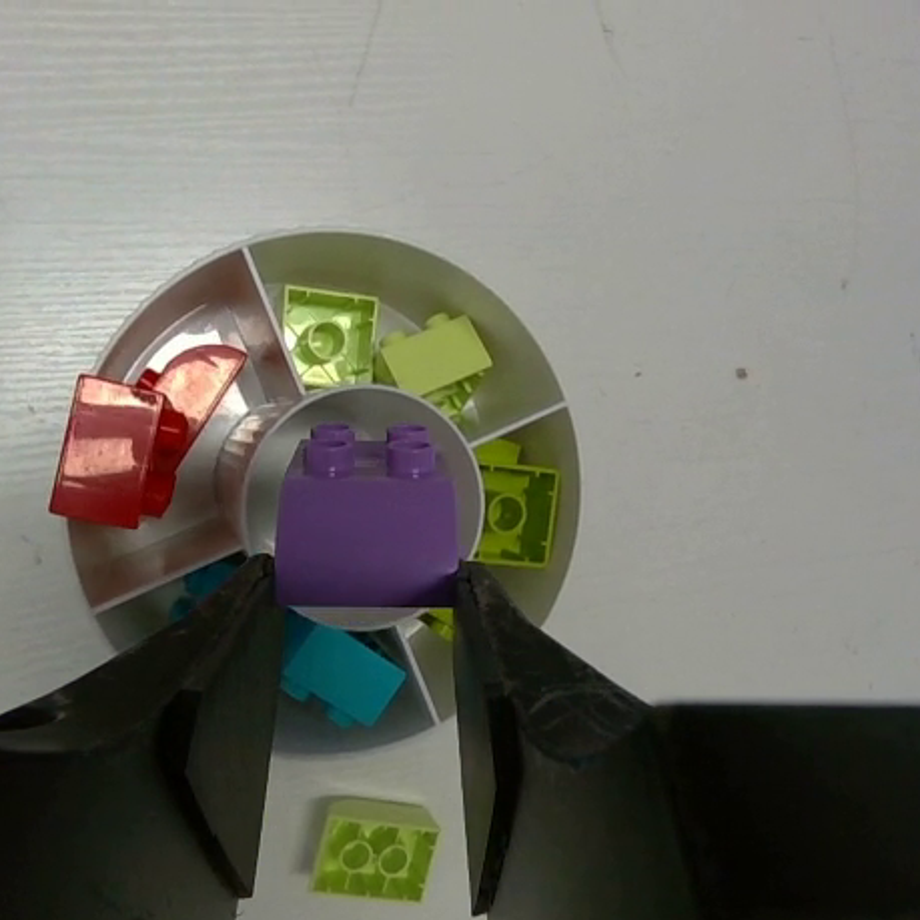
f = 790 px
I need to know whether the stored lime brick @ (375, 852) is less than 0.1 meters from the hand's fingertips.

no

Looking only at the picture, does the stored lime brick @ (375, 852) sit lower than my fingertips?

yes

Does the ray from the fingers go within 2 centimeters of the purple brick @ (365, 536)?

yes

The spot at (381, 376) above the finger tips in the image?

yes

